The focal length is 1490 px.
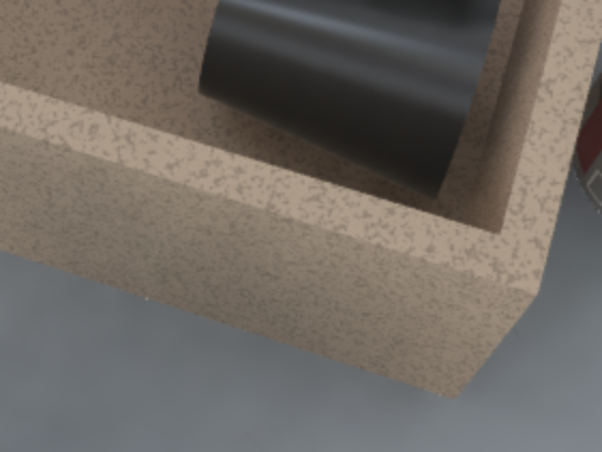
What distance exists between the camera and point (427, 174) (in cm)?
48.8

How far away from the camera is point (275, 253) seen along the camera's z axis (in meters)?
0.436

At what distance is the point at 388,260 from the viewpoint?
413 mm

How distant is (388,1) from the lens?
478mm
